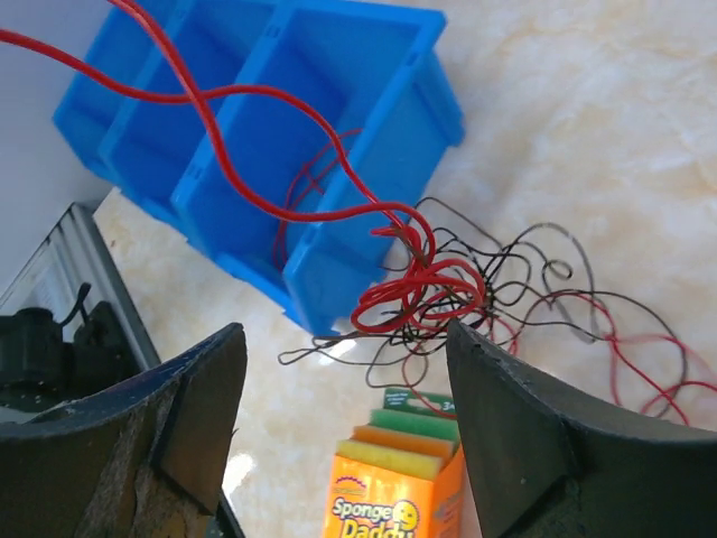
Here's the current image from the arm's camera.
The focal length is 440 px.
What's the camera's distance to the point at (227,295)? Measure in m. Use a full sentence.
The point at (227,295) has a depth from the camera of 0.471 m.
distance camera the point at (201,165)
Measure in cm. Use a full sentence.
Looking through the camera, the point at (201,165) is about 36.7 cm away.
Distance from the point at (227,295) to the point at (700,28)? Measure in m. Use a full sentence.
The direct distance between the point at (700,28) and the point at (227,295) works out to 0.463 m.
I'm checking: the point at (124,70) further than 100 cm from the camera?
No.
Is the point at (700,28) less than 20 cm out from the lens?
No.
